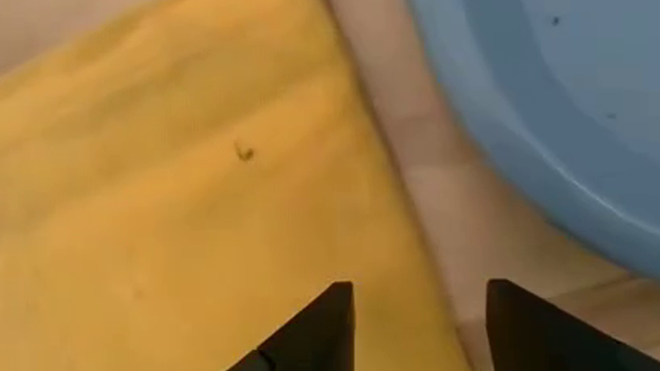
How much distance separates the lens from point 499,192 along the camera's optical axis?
4.23 inches

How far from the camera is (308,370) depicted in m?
0.07

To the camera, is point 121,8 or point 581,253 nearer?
point 581,253

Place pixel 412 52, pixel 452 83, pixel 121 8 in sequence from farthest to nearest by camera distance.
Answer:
pixel 121 8 > pixel 412 52 > pixel 452 83

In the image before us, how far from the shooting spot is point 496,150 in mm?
87

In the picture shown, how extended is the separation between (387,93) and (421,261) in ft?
0.12

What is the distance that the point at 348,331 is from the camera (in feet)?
0.30

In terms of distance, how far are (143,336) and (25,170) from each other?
51mm

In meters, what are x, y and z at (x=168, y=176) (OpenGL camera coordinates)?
(-0.038, 0.002, -0.127)

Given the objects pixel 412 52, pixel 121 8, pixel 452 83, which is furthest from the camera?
pixel 121 8

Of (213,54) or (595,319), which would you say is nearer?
(595,319)

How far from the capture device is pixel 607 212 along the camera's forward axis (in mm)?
79

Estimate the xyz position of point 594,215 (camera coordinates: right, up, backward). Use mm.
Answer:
(42, -5, -81)

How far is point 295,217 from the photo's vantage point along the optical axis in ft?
0.39

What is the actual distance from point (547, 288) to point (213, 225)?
0.247 ft

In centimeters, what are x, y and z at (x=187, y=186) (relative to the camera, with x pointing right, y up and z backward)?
(-3.3, 0.0, -12.6)

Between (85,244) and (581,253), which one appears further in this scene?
(85,244)

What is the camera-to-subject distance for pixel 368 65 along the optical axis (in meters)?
0.12

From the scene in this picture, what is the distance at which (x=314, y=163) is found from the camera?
0.12m

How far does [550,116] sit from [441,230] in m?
0.03

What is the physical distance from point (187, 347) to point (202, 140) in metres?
0.05

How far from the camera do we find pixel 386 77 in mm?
116

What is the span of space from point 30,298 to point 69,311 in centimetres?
1.2
